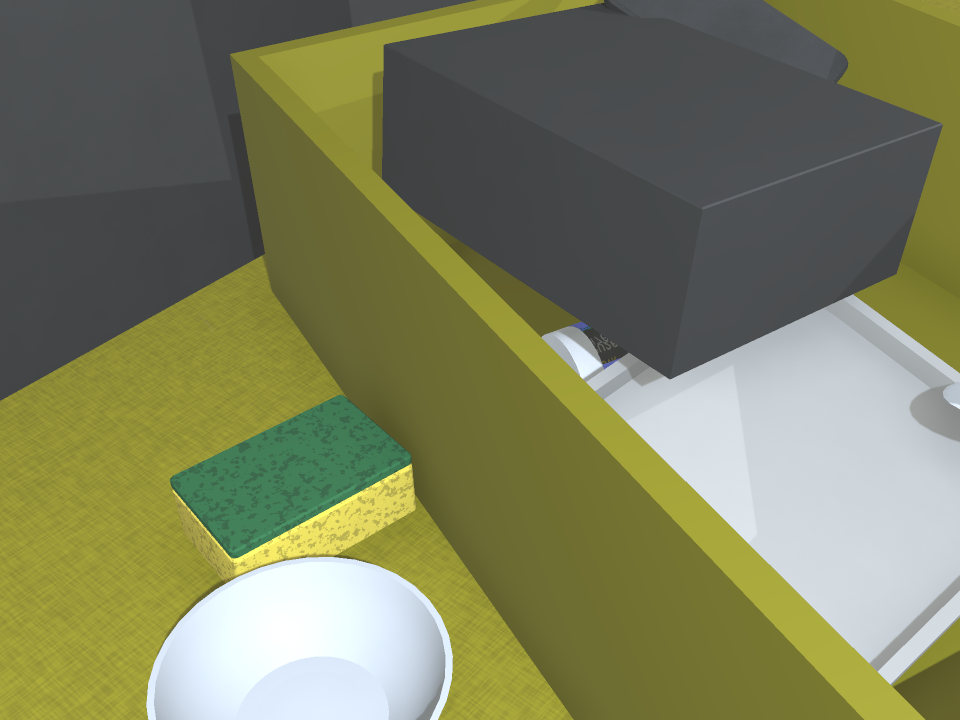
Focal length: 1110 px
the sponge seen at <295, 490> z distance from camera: 55.0cm
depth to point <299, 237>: 65.3cm
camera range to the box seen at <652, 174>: 49.4cm
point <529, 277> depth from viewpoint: 57.9cm
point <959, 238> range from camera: 71.0cm
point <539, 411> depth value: 41.3cm
